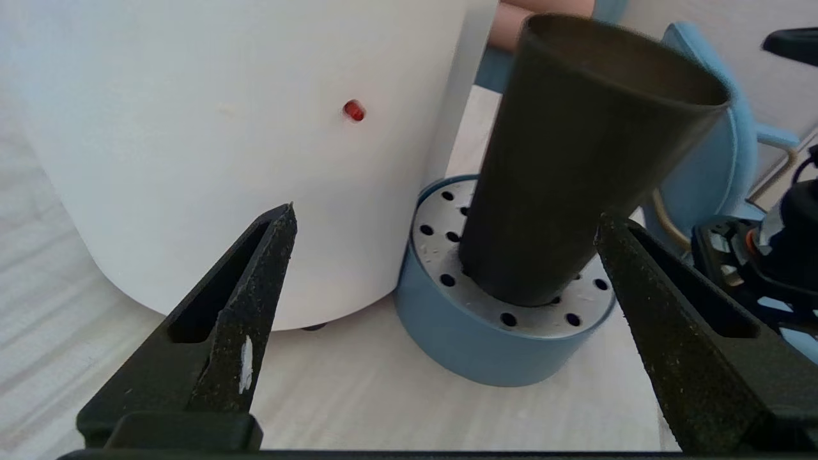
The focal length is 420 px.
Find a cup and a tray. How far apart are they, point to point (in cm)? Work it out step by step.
Cup: pixel (576, 160), depth ≈ 14.3 cm
Tray: pixel (486, 352), depth ≈ 20.8 cm
Offset in the image plane ≈ 8.7 cm
Depth offset = 20.8 - 14.3 = 6.5 cm
Distance = sqrt(offset in the image plane^2 + depth offset^2) = sqrt(8.7^2 + 6.5^2) = 10.9 cm
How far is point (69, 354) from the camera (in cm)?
20.2
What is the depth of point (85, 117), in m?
0.13
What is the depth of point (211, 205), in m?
0.15
